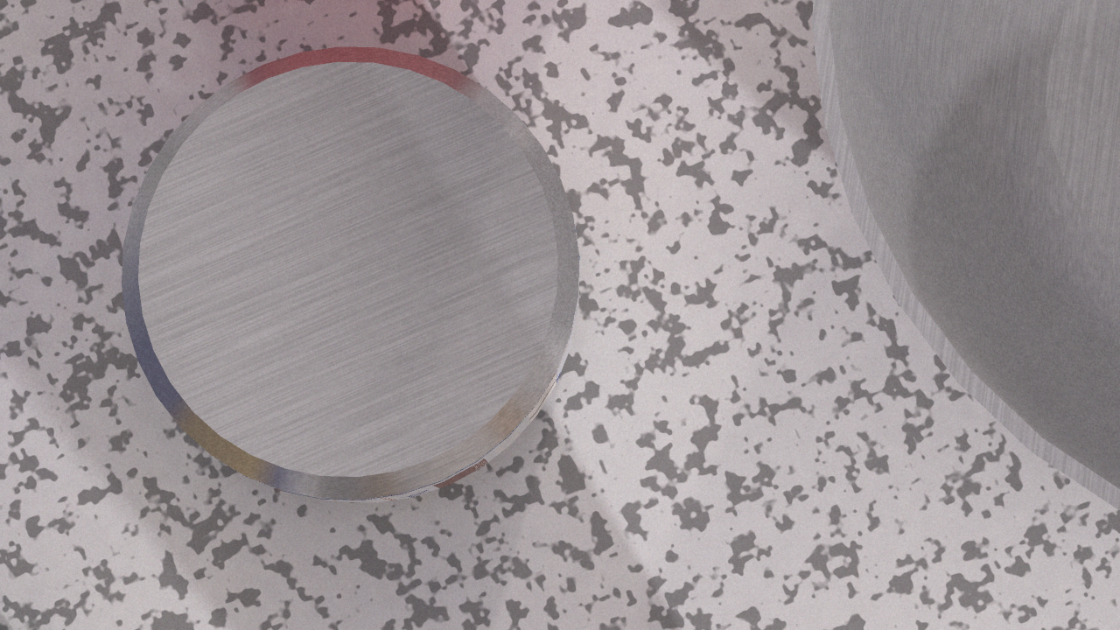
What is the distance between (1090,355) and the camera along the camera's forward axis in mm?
352

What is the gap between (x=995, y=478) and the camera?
0.365 metres

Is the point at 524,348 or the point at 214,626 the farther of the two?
the point at 214,626

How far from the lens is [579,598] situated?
36.2cm

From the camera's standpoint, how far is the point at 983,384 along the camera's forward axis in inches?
11.87

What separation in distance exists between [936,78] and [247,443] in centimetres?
15.1

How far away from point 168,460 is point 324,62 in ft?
0.287

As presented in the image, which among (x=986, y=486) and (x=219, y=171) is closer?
(x=219, y=171)

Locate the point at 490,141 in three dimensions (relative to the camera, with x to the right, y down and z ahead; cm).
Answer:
(-1.3, -3.2, 33.7)

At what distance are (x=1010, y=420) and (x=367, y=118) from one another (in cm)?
12.8

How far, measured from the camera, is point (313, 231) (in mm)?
335

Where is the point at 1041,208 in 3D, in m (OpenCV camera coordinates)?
(0.096, -0.021, 0.365)

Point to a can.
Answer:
(352, 275)

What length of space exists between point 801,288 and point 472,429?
0.262 ft

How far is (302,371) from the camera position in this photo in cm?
33.2

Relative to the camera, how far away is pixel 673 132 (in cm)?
37.3

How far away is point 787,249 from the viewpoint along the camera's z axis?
14.58 inches
